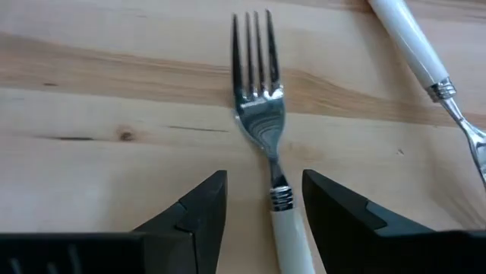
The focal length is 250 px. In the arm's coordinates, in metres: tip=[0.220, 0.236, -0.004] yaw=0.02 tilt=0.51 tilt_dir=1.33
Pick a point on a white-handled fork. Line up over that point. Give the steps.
White-handled fork: pixel (267, 137)
Spot straight below the gripper: (265, 181)
Gap right in the image ≈ 0.000 m
Gap up in the image ≈ 0.020 m
Image right, in the arm's axes = (cos(yaw), sin(yaw)) = (cos(0.02), sin(0.02)) = (1.000, 0.020)
Image up, in the arm's axes = (-sin(yaw), cos(yaw)) = (-0.020, 1.000)
Move = gap right × image right + gap up × image up = 0.000 × (1.000, 0.020) + 0.020 × (-0.020, 1.000) = (0.000, 0.020) m
New position = tip + move = (0.220, 0.236) + (0.000, 0.020) = (0.220, 0.256) m
Length of the move = √(0.000² + 0.020²) = 0.02000 m
Lined up before the move (within 0.02 m)? 0.02000 ≥ 0.02, so no
